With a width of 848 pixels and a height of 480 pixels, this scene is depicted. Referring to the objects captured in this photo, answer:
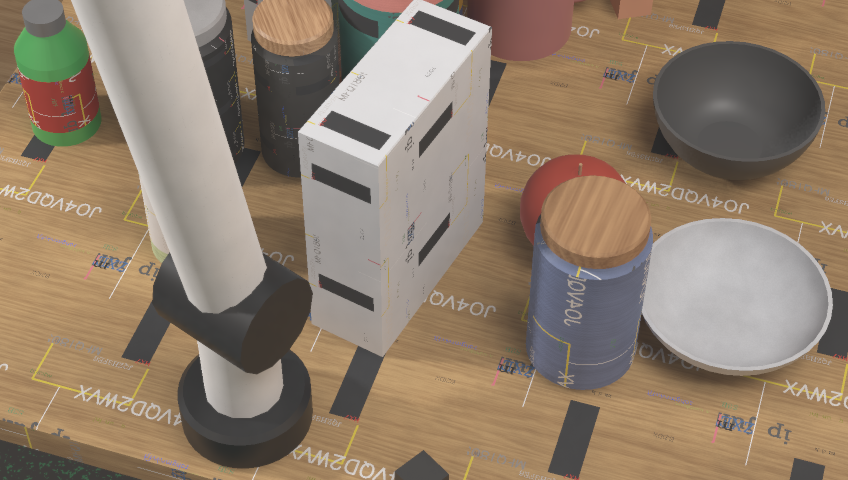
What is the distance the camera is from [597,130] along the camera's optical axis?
134.6cm

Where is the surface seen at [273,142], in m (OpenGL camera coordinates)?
(-0.112, 0.073, -1.284)

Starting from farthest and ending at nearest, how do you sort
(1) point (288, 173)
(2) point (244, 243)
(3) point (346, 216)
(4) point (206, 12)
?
(1) point (288, 173) > (4) point (206, 12) > (3) point (346, 216) > (2) point (244, 243)

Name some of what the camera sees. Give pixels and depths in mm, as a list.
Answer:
- bowl (735, 296): 1232 mm
- box (395, 174): 1083 mm

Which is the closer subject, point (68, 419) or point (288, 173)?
point (68, 419)

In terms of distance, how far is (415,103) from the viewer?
3.566 feet

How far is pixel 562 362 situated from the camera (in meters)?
1.16

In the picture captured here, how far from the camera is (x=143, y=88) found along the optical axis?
856 millimetres

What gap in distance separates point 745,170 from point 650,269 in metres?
0.11

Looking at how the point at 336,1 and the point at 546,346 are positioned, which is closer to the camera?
the point at 546,346

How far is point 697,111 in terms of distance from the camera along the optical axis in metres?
1.35

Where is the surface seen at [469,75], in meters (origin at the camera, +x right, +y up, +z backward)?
(0.030, 0.108, -1.133)

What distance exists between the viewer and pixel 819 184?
131.0 centimetres

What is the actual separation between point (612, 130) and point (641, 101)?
4.1 cm

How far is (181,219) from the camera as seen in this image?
0.95 metres

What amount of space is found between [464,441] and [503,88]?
0.34 metres

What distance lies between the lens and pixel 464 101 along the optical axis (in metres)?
1.14

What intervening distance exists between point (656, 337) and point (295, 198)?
0.980 feet
